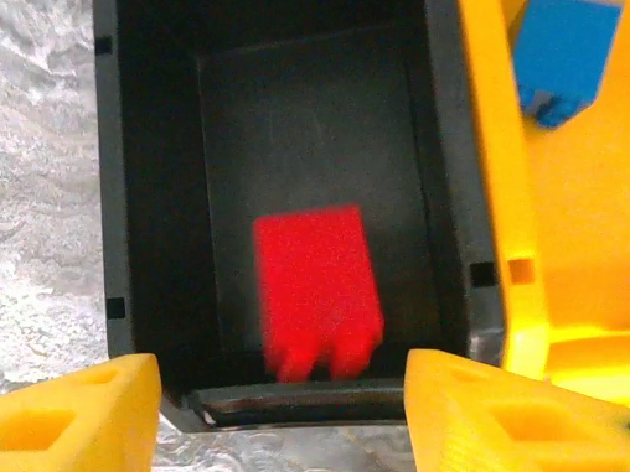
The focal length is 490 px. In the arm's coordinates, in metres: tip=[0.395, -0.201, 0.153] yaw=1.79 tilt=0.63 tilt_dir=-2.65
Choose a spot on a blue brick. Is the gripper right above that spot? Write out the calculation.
Blue brick: pixel (566, 37)
Spot straight below the gripper: (325, 331)
Error right in the picture ≈ 0.091 m
Error up in the picture ≈ 0.105 m
Picture right, in the arm's axes = (cos(yaw), sin(yaw)) = (cos(1.79), sin(1.79)) = (-0.217, 0.976)
Picture up, in the arm's axes = (-sin(yaw), cos(yaw)) = (-0.976, -0.217)
Move = error right × picture right + error up × picture up = 0.091 × (-0.217, 0.976) + 0.105 × (-0.976, -0.217) = (-0.122, 0.066) m
New position = tip + move = (0.395, -0.201) + (-0.122, 0.066) = (0.273, -0.135) m
Length of the move = √((-0.122)² + 0.066²) = 0.139 m
Lined up (within 0.02 m)? 0.139 ≥ 0.02, so no
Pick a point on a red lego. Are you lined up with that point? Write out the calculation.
Red lego: pixel (320, 304)
Spot straight below the gripper: (325, 331)
Error right in the picture ≈ -0.002 m
Error up in the picture ≈ 0.010 m
Picture right, in the arm's axes = (cos(yaw), sin(yaw)) = (cos(1.79), sin(1.79)) = (-0.217, 0.976)
Picture up, in the arm's axes = (-sin(yaw), cos(yaw)) = (-0.976, -0.217)
Move = error right × picture right + error up × picture up = -0.002 × (-0.217, 0.976) + 0.010 × (-0.976, -0.217) = (-0.009, -0.004) m
New position = tip + move = (0.395, -0.201) + (-0.009, -0.004) = (0.386, -0.205) m
Length of the move = √((-0.009)² + (-0.004)²) = 0.010 m
Lined up (within 0.02 m)? 0.010 < 0.02, so yes
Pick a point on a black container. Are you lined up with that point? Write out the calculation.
Black container: pixel (282, 71)
Spot straight below the gripper: (325, 331)
Error right in the picture ≈ -0.021 m
Error up in the picture ≈ 0.116 m
Picture right, in the arm's axes = (cos(yaw), sin(yaw)) = (cos(1.79), sin(1.79)) = (-0.217, 0.976)
Picture up, in the arm's axes = (-sin(yaw), cos(yaw)) = (-0.976, -0.217)
Move = error right × picture right + error up × picture up = -0.021 × (-0.217, 0.976) + 0.116 × (-0.976, -0.217) = (-0.109, -0.046) m
New position = tip + move = (0.395, -0.201) + (-0.109, -0.046) = (0.286, -0.247) m
Length of the move = √((-0.109)² + (-0.046)²) = 0.118 m
Lined up (within 0.02 m)? 0.118 ≥ 0.02, so no
